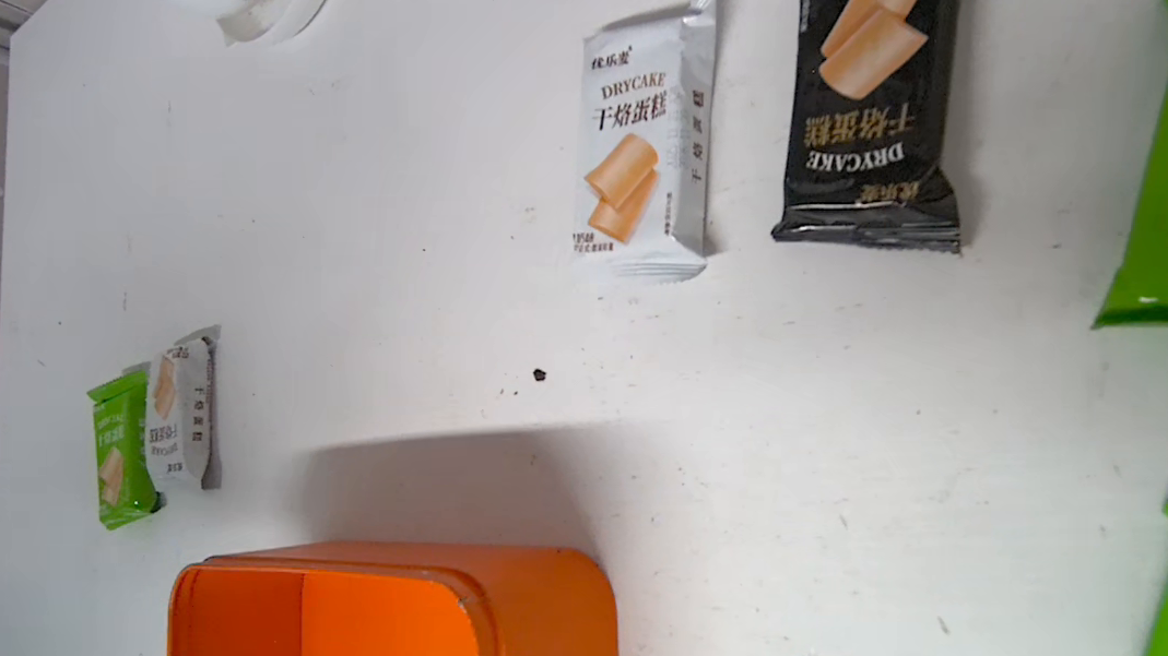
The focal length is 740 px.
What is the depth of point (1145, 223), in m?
0.164
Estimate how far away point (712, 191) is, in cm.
24.0
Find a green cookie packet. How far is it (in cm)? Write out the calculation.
Location: (126, 490)
Opposite edges: (116, 378), (131, 520)
Size in pixels = sqrt((131 - 116)^2 + (520 - 378)^2) = 143 px
Actual size: about 7.9 cm
Distance from the camera = focal length * actual size / size in pixels = 740 * 7.9 / 143 = 40.9 cm
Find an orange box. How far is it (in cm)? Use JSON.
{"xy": [360, 654], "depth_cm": 32.0}
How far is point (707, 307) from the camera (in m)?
0.238
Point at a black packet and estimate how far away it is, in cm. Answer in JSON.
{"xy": [869, 194], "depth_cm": 19.6}
